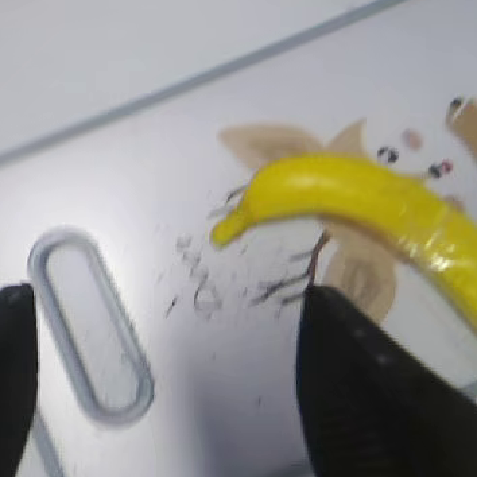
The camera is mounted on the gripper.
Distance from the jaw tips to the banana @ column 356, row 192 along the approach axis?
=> ~0.216 meters
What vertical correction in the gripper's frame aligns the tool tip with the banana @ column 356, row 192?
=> down 0.064 meters
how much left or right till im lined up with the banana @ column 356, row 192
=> right 0.101 meters
